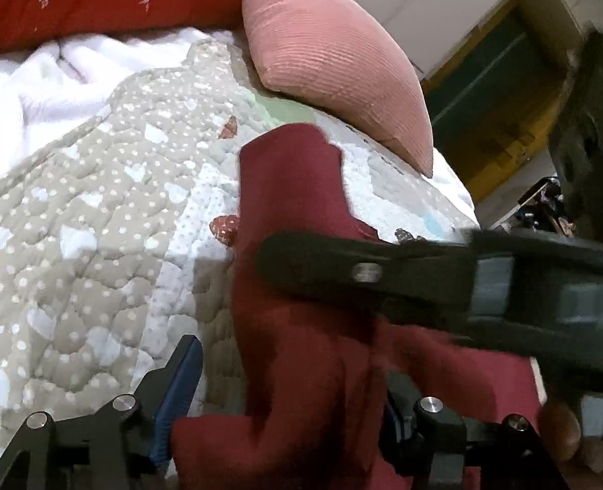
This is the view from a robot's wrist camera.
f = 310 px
distance the beige quilted blanket at (68, 262) to point (40, 371):
4.6 cm
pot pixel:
No pot visible
pixel of the dark red garment:
(296, 343)
point (346, 75) vs point (276, 470) farther:
Point (346, 75)
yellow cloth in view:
False
camera-to-point (522, 151) distance:
199.2 cm
